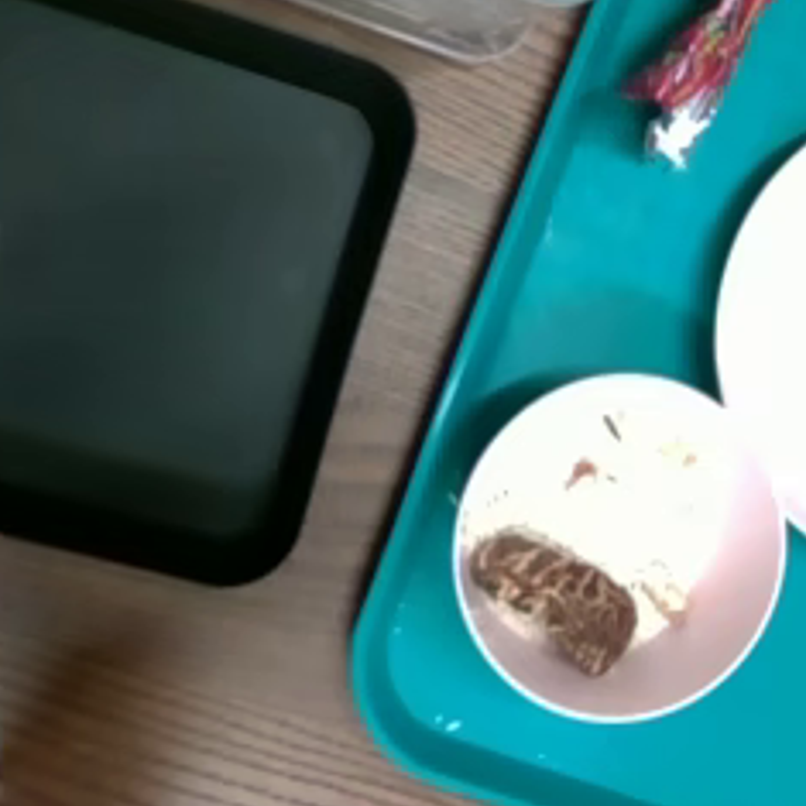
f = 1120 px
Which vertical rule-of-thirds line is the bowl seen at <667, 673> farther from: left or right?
Left.
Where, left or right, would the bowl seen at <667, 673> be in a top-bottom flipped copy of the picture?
Right.
